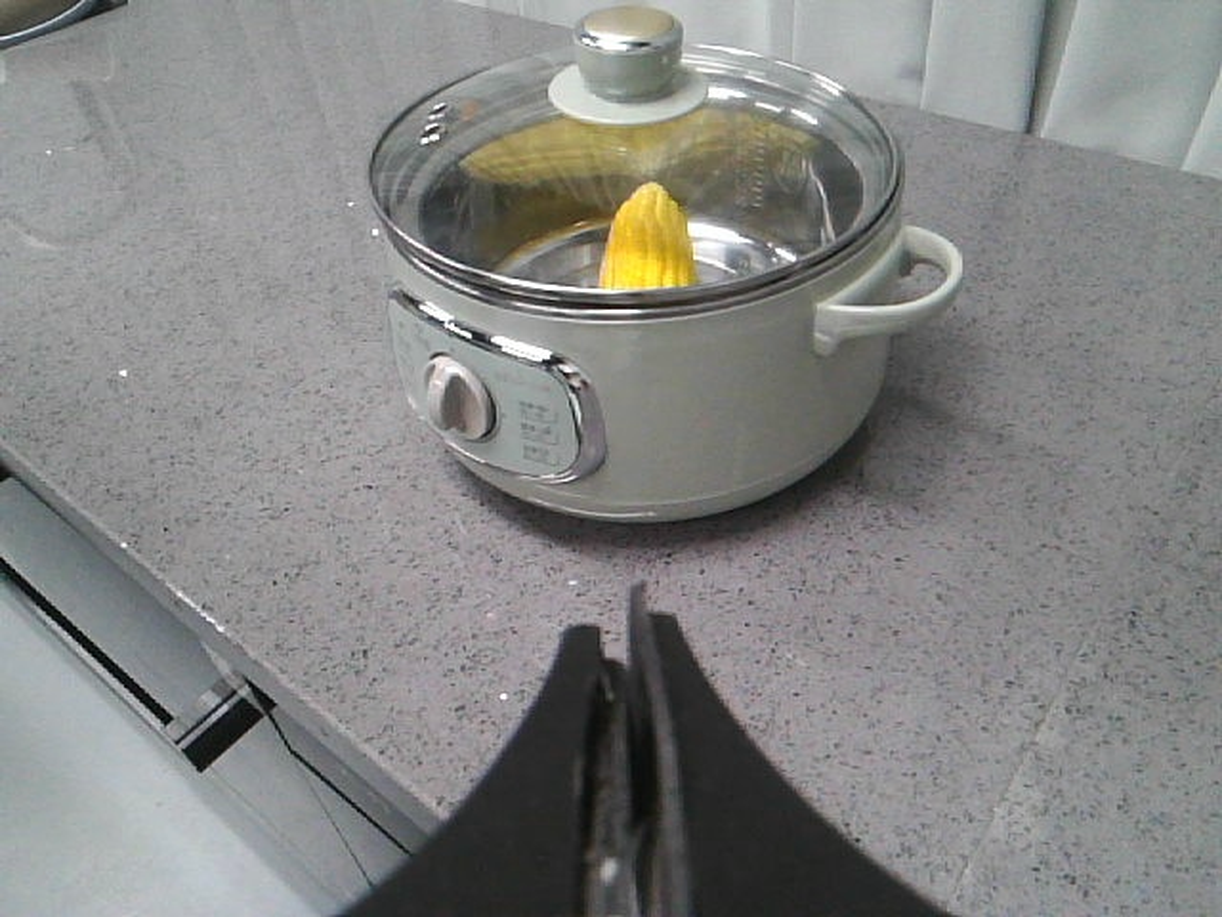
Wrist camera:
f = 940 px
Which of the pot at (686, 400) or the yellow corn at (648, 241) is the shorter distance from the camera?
pot
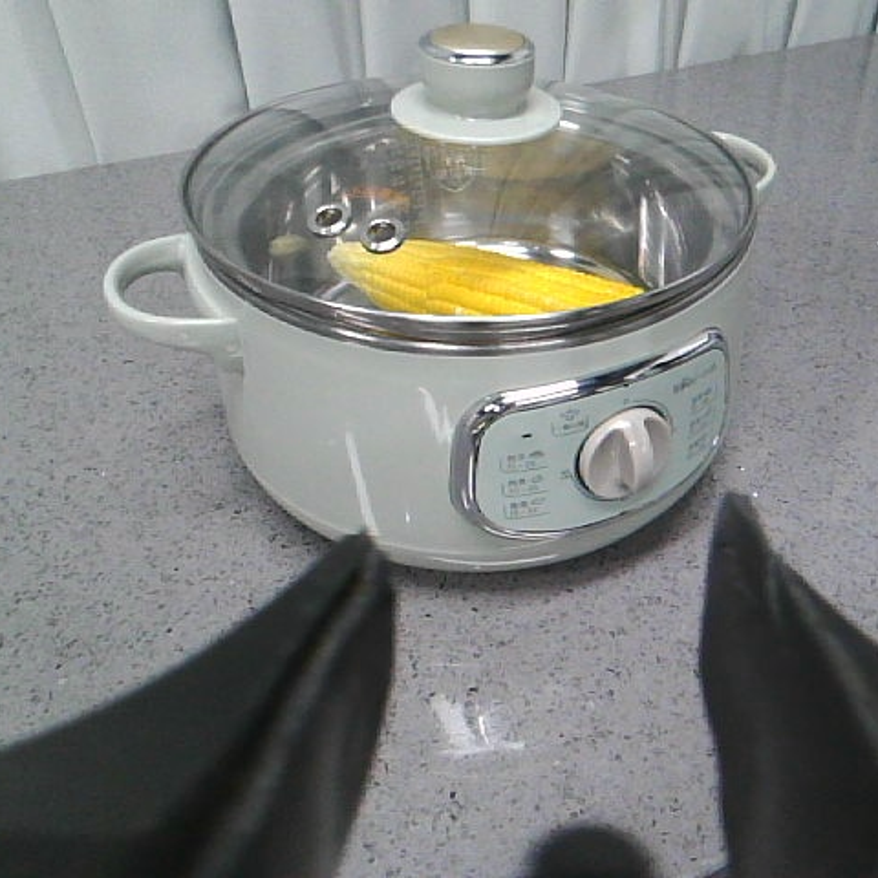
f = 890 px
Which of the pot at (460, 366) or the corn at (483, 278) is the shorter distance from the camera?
pot
